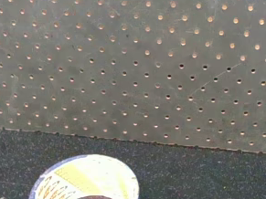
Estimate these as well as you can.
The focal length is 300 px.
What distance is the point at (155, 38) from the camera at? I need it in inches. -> 12.8
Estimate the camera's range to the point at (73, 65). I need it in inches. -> 14.0
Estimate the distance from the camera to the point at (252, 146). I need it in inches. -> 13.8
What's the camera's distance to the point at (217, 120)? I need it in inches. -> 13.7
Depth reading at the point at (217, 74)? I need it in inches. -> 12.9
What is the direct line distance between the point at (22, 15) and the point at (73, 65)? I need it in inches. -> 3.0
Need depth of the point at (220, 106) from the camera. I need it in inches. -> 13.4
